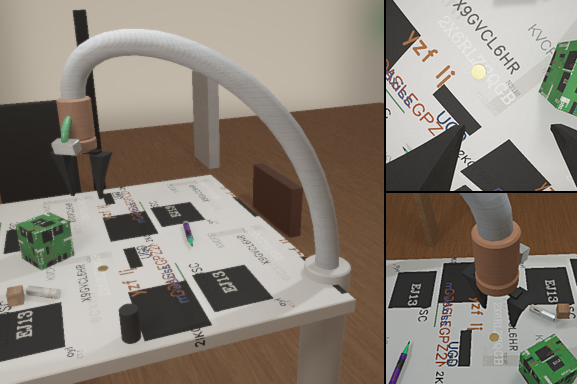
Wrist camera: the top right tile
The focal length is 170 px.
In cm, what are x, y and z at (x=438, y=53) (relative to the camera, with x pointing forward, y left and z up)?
(25.8, 6.8, 6.5)

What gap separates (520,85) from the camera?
10.21 inches

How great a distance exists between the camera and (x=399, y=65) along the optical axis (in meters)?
0.27

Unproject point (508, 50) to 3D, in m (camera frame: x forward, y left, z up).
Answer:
(0.248, -0.040, 0.067)

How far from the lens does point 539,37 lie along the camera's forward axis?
0.24 metres

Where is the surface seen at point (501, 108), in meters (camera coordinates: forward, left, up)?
(0.270, -0.032, -0.020)

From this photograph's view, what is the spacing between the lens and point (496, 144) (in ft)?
0.94

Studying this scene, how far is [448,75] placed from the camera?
0.868 feet

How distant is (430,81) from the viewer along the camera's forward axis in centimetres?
27.0

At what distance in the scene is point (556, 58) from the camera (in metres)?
0.22

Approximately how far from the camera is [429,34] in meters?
0.25

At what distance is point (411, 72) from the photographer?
0.27 m
